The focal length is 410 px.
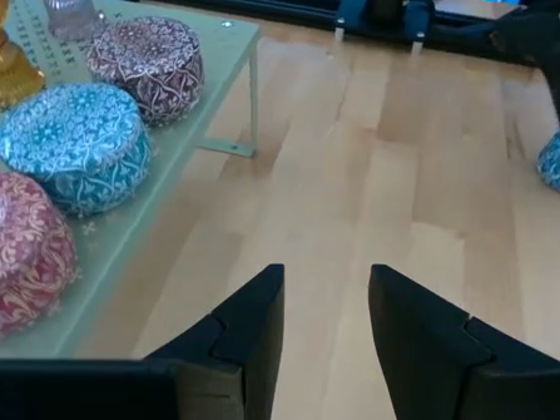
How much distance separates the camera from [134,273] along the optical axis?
34.0 cm

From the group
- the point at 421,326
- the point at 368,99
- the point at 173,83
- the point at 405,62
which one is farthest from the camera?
the point at 405,62

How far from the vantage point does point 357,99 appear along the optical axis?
0.493m

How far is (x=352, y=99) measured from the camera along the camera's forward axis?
0.492 metres

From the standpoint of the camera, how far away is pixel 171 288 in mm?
332

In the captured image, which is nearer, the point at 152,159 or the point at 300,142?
the point at 152,159

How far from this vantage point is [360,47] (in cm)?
57.0

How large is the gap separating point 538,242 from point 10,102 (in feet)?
1.432

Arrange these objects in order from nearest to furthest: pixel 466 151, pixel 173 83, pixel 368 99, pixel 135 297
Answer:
1. pixel 173 83
2. pixel 135 297
3. pixel 466 151
4. pixel 368 99

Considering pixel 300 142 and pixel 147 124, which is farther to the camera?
pixel 300 142

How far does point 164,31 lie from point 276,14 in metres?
0.410

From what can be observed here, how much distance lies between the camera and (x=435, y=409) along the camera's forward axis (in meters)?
0.068

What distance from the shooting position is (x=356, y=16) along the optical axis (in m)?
0.561

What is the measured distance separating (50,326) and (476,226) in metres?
0.354

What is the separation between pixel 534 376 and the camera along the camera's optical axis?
0.045 m

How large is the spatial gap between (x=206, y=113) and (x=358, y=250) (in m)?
0.184

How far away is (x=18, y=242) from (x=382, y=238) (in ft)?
0.954

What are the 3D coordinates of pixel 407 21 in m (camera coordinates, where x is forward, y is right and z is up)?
(0.552, 0.176, 0.259)

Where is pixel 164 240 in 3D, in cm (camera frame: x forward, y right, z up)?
(36.2, -10.2, -2.7)

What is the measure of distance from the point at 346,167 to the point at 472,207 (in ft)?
0.429

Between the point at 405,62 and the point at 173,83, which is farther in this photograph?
the point at 405,62

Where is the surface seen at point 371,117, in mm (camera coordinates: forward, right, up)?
(473, 107, 109)

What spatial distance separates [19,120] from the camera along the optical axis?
0.604 feet
